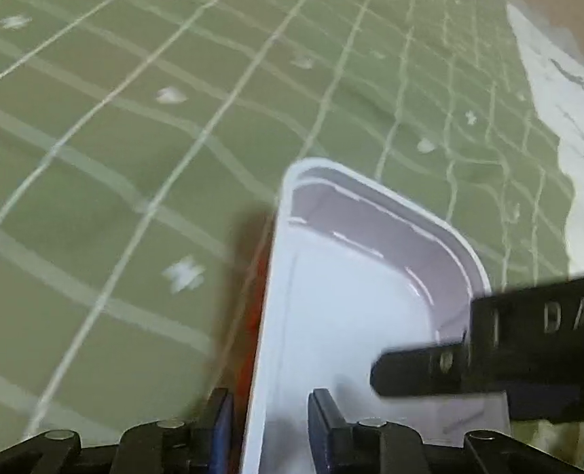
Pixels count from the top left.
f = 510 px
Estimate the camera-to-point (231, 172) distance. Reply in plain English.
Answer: That's 23.8 centimeters.
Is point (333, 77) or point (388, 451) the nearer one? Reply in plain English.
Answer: Point (388, 451) is in front.
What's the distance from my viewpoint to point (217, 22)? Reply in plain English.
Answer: 31.0 centimeters.
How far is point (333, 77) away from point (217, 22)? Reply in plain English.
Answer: Best guess: 8.6 centimeters.
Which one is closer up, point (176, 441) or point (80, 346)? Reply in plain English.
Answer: Point (176, 441), I think.
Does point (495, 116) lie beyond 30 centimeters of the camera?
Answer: yes
